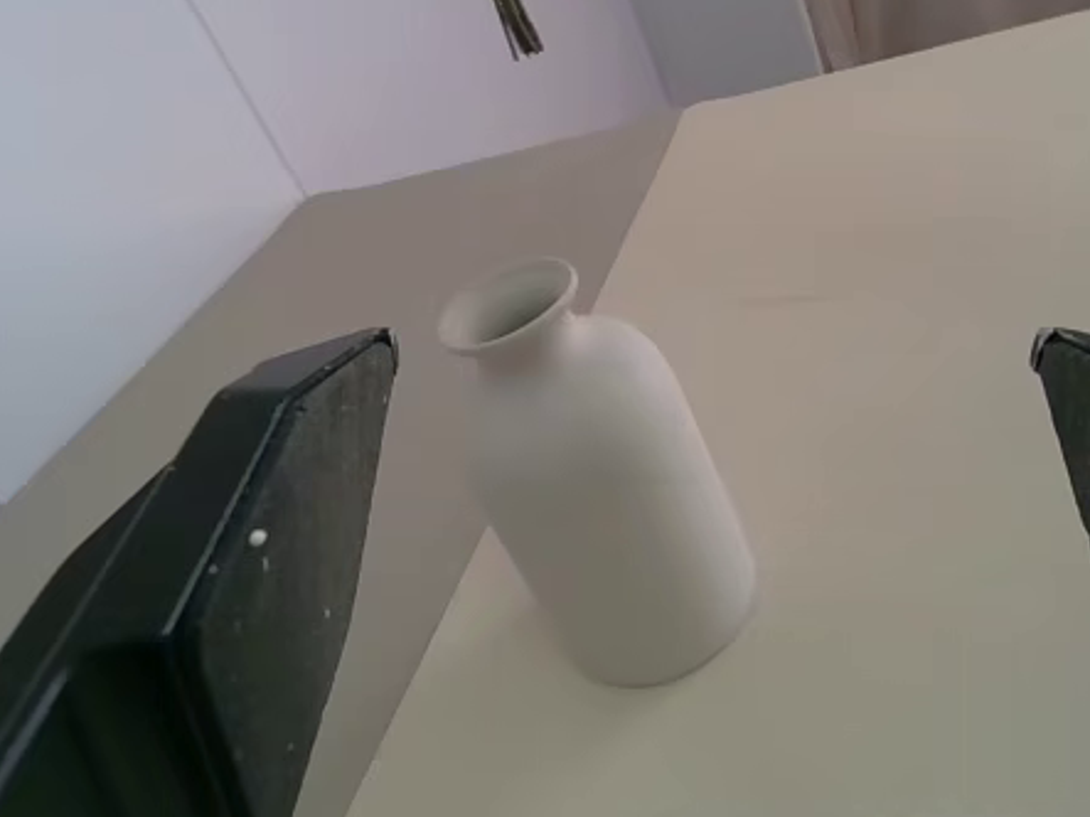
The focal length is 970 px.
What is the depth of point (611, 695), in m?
0.356
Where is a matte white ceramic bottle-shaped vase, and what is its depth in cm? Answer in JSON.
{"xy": [599, 486], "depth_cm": 33.1}
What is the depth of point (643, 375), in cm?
33.7
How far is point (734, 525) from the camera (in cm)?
37.6
